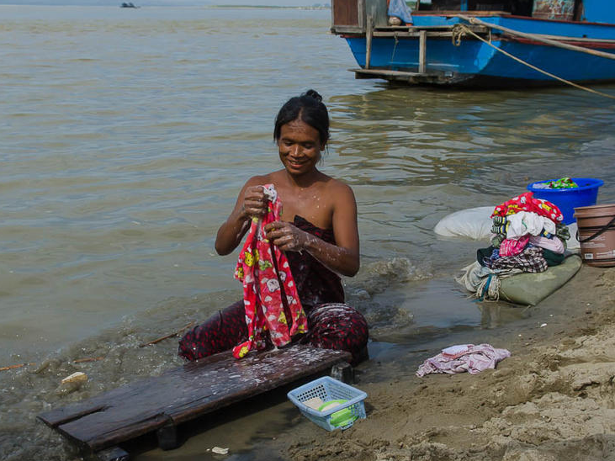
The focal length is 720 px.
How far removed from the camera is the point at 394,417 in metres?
2.79

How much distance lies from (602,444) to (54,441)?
2094 mm

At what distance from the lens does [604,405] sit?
2.49 m

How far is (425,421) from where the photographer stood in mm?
2686

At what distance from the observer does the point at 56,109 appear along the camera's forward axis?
11.6 metres

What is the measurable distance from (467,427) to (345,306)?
1091mm

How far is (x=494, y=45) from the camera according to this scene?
12.9m

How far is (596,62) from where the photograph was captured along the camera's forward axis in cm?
1480

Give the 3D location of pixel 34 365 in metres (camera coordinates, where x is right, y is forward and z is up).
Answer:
(-1.47, 3.83, -0.73)

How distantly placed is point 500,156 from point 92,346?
20.2ft

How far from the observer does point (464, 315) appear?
161 inches

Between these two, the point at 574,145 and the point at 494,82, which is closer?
the point at 574,145

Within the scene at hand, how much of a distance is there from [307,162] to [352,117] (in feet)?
28.9

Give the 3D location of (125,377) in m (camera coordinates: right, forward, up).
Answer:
(-0.93, 3.64, -0.75)

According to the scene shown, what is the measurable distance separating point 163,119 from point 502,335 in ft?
27.9

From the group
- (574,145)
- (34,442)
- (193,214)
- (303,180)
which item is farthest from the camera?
(574,145)

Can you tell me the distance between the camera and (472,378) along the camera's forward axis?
119 inches

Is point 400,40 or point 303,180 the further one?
point 400,40

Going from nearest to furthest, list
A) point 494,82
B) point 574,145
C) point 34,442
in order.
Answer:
point 34,442, point 574,145, point 494,82

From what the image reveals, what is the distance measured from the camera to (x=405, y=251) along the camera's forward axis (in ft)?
18.2

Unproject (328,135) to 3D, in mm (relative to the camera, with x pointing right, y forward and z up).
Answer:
(101, 3463, 455)

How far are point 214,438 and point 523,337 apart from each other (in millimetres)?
1636
